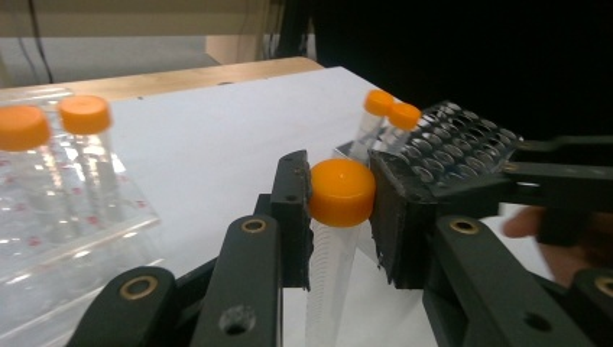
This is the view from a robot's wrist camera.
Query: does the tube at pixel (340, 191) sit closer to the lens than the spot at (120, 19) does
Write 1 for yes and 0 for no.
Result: 1
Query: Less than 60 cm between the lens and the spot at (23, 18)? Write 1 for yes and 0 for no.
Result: 0
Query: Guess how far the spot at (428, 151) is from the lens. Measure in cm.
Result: 29.1 cm.
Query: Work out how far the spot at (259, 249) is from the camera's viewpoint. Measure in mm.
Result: 63 mm.
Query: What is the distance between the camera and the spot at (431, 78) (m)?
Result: 1.091 m.
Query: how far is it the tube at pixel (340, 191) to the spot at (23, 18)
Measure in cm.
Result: 153.9 cm.
